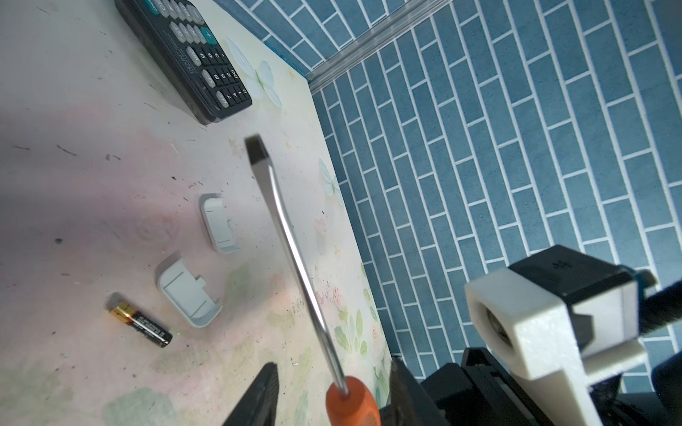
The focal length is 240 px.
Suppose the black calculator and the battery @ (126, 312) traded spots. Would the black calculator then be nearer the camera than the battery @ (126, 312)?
yes
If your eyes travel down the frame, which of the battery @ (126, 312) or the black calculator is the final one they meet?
the battery
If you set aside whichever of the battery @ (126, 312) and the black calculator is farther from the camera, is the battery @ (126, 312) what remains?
yes
